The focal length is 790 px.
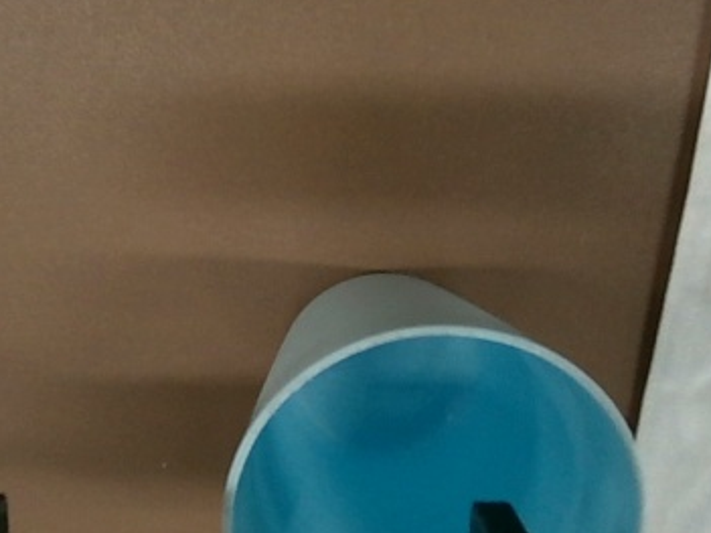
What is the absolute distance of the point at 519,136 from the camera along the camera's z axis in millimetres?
214

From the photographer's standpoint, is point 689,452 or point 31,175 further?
point 689,452

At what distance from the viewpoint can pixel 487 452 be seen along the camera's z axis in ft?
0.701

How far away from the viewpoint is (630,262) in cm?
22.4

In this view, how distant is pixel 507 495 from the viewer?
19.9cm

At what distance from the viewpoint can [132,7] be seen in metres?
0.197

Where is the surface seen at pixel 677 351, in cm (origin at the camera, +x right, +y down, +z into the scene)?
(9.0, 2.4, 22.9)

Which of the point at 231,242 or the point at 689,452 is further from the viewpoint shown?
the point at 689,452

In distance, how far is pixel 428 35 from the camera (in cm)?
20.6

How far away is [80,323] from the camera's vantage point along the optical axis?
214 mm

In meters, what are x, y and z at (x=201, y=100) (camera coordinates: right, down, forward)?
(-0.041, -0.044, 0.204)

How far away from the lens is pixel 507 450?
0.207 metres

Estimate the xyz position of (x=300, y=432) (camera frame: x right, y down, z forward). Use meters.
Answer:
(-0.016, 0.047, 0.222)

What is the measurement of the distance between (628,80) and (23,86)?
0.161 metres

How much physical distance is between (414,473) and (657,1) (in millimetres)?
142

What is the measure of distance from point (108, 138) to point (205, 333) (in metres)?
0.060

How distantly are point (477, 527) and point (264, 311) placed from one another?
0.304ft

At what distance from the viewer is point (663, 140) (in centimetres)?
21.8

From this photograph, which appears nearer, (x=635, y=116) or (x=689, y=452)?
(x=635, y=116)

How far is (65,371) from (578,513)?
0.138 m

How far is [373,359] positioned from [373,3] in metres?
0.097
